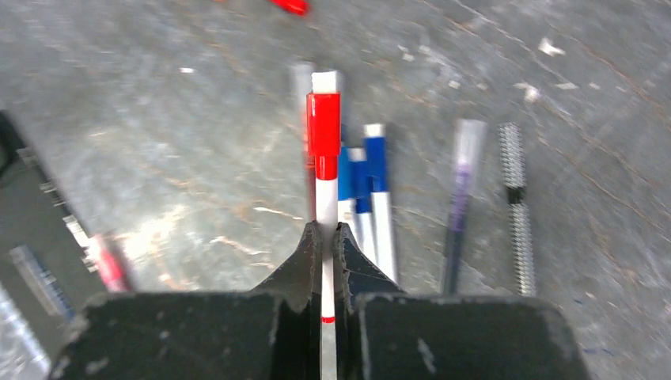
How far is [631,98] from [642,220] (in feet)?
0.219

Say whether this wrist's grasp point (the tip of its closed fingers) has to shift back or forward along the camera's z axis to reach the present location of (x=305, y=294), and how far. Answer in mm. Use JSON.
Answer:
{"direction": "back", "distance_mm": 74}

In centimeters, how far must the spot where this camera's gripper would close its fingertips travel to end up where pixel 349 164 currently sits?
6.4

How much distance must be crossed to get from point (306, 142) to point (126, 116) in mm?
145

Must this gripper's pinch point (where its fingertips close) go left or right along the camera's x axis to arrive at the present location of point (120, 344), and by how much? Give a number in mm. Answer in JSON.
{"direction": "left", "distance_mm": 18}

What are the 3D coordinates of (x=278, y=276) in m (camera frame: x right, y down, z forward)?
(-0.014, 0.022, 0.088)

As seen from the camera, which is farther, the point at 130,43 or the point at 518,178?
the point at 130,43

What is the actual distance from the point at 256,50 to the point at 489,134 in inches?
6.13

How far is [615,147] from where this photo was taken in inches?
7.26

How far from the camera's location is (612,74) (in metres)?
0.179

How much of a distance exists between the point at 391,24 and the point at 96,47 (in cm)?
21.8

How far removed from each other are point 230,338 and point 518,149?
205mm

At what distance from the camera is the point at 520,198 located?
200 mm

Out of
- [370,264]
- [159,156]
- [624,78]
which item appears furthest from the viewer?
[159,156]

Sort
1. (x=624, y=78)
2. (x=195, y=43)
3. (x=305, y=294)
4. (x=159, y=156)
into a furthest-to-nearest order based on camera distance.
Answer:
(x=159, y=156), (x=195, y=43), (x=624, y=78), (x=305, y=294)

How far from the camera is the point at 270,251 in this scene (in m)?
0.246

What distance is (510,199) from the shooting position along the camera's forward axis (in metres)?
0.201

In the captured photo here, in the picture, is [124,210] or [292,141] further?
[124,210]

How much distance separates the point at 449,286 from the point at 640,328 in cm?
10.7

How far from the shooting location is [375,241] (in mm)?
217

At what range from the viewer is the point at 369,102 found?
0.212 m

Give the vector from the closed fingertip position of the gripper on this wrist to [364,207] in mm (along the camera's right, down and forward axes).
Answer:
(21, -7, 63)

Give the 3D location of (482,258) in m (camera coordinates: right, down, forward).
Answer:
(0.092, 0.042, 0.210)

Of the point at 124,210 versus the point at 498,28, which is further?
the point at 124,210

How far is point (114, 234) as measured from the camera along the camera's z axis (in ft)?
0.913

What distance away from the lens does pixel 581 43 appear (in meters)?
0.181

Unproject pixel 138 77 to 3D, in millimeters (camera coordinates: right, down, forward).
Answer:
(-144, -84, 250)
